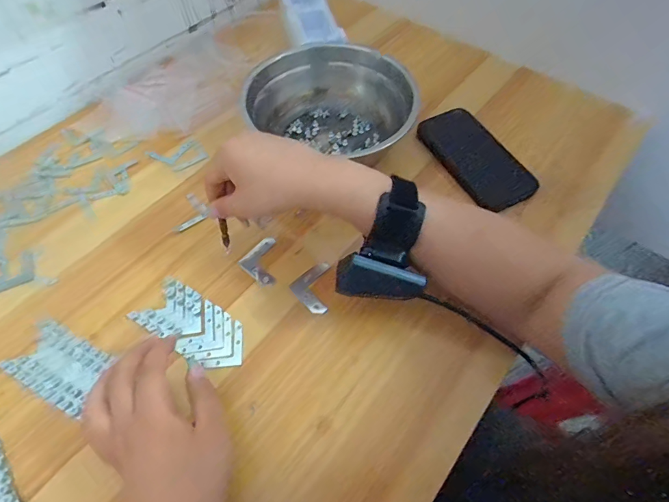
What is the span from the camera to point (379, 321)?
1.160 ft

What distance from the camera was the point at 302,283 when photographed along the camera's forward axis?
37.9 cm

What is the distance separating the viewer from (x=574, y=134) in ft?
1.492

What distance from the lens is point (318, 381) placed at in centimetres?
33.9

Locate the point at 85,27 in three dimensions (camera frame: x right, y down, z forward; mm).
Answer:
(-309, -279, 480)

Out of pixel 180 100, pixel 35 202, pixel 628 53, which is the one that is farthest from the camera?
pixel 180 100

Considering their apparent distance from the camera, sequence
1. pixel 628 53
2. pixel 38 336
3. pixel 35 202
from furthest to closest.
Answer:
1. pixel 35 202
2. pixel 38 336
3. pixel 628 53

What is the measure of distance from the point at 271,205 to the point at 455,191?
0.229 m

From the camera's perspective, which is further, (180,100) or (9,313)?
(180,100)

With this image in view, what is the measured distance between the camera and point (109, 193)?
43.4 cm

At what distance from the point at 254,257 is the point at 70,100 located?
354 mm

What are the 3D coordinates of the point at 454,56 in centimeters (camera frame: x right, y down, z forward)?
(16.3, -26.5, 52.5)

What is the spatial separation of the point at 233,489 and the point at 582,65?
432mm

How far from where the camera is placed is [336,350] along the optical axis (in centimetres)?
34.9

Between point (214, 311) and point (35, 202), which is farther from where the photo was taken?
point (35, 202)

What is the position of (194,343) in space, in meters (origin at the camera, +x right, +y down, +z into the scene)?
(-0.126, 0.083, 0.347)

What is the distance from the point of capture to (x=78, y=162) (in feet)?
1.520

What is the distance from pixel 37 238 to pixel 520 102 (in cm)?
58.7

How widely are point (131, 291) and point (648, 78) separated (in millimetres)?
467

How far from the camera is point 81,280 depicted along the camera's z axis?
0.376m

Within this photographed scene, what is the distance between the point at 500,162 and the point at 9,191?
1.872 ft

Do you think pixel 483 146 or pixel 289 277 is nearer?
pixel 289 277

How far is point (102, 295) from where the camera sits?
0.374 metres
